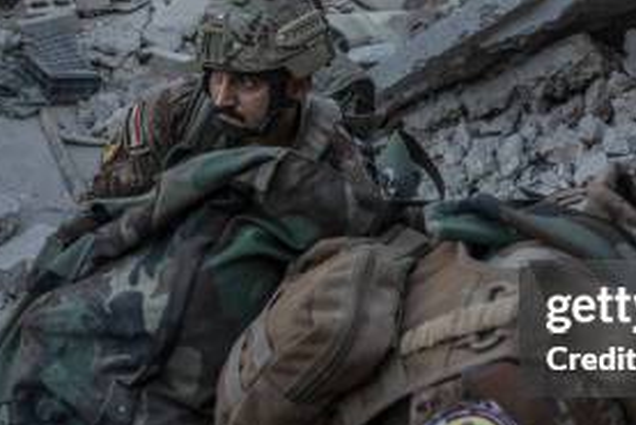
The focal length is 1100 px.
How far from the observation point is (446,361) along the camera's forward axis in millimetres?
1262

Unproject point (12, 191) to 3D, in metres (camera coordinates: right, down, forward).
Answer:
(-1.51, -0.11, 5.55)

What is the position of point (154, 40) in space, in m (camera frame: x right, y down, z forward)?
(-1.05, -1.12, 7.15)

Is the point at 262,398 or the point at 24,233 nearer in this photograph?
the point at 262,398

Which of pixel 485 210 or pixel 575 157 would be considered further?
pixel 575 157

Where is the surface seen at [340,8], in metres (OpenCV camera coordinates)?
(0.17, -1.53, 8.18)

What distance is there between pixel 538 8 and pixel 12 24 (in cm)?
403

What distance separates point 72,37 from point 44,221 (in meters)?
1.95

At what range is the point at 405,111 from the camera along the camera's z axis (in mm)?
4990

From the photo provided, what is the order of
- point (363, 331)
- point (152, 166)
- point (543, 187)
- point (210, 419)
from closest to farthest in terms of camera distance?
point (363, 331) < point (210, 419) < point (152, 166) < point (543, 187)

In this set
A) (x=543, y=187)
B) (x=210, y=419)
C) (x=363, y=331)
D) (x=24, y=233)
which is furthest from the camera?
(x=24, y=233)

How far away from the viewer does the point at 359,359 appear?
1.32 metres

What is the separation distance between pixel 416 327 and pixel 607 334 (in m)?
0.23

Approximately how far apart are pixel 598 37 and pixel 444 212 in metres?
3.47

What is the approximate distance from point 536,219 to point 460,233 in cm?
11

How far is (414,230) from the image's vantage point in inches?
68.8

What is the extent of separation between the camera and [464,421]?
1.18m

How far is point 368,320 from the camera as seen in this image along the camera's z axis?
4.34 ft

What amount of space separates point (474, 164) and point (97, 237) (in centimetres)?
293

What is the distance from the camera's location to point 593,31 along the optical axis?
464cm

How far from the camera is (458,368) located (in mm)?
1240

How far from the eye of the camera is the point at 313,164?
1.86m

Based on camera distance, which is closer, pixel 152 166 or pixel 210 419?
pixel 210 419
